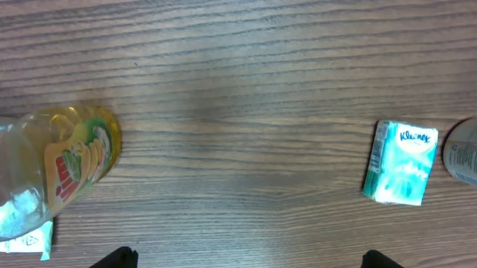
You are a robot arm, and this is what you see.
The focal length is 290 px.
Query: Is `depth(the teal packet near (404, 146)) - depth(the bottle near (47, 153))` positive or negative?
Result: Positive
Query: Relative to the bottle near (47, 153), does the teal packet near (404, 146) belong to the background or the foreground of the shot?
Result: The background
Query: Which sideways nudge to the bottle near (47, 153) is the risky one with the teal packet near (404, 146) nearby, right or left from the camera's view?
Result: Right
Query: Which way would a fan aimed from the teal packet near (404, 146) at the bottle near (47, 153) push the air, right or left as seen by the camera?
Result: Left
